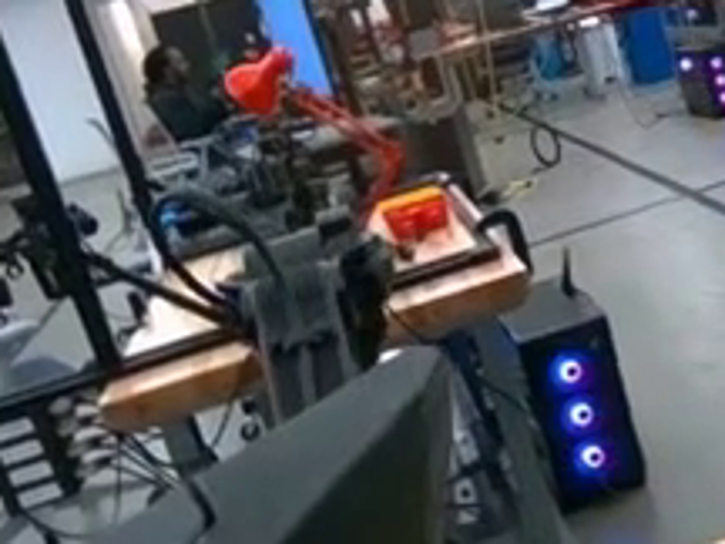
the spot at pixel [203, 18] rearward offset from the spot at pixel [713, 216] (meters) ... 0.96
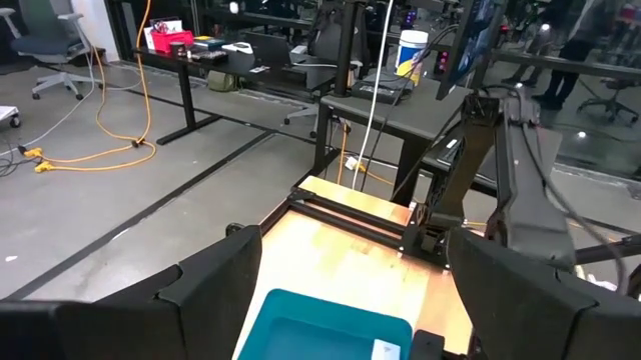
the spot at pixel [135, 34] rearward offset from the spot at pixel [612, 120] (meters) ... 1.46
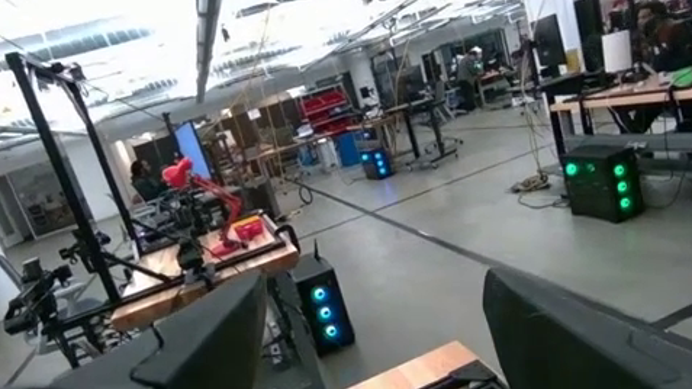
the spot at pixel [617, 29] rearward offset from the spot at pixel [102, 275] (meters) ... 1.33
